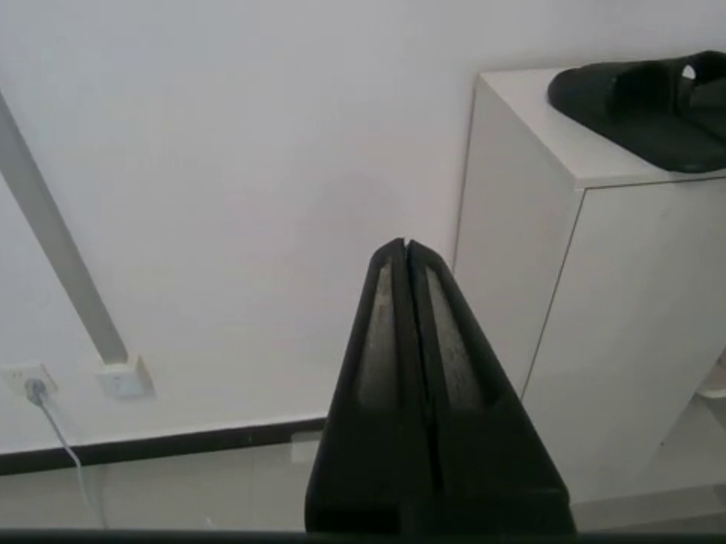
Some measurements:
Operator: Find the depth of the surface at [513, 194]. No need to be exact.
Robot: 24 in
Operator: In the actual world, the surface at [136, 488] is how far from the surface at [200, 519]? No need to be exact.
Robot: 7 in
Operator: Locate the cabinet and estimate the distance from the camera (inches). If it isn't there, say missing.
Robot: [640, 302], 22 in
